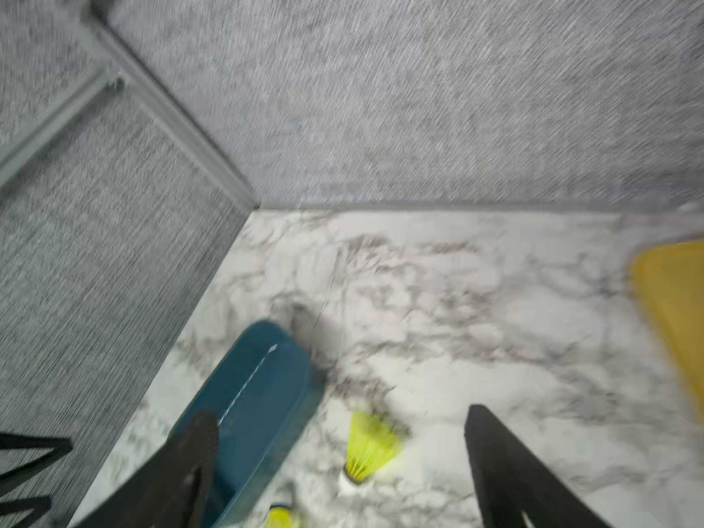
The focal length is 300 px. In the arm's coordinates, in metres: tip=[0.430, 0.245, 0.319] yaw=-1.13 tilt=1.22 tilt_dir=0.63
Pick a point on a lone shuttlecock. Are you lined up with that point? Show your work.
Lone shuttlecock: at (369, 445)
Spot straight below the gripper: (475, 503)
Offset right in the image ≈ -0.093 m
Offset up in the image ≈ 0.046 m
Image right, in the arm's axes = (cos(yaw), sin(yaw)) = (cos(-1.13), sin(-1.13)) = (0.427, -0.904)
Image up, in the arm's axes = (-sin(yaw), cos(yaw)) = (0.904, 0.427)
Move = offset right * image right + offset up * image up = -0.093 * (0.427, -0.904) + 0.046 * (0.904, 0.427) = (0.002, 0.104) m
Goal = tip + move = (0.430, 0.245) + (0.002, 0.104) = (0.432, 0.349) m
Length of the move = sqrt(0.002^2 + 0.104^2) = 0.104 m
Lined up (within 0.02 m)? 0.104 >= 0.02, so no
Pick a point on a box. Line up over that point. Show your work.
Box: at (266, 396)
Spot straight below the gripper: (475, 503)
Offset right in the image ≈ -0.285 m
Offset up in the image ≈ 0.133 m
Image right, in the arm's axes = (cos(yaw), sin(yaw)) = (cos(-1.13), sin(-1.13)) = (0.427, -0.904)
Image up, in the arm's axes = (-sin(yaw), cos(yaw)) = (0.904, 0.427)
Move = offset right * image right + offset up * image up = -0.285 * (0.427, -0.904) + 0.133 * (0.904, 0.427) = (-0.001, 0.314) m
Goal = tip + move = (0.430, 0.245) + (-0.001, 0.314) = (0.429, 0.559) m
Length of the move = sqrt((-0.001)^2 + 0.314^2) = 0.314 m
Lined up before the move (within 0.02 m)? 0.314 >= 0.02, so no
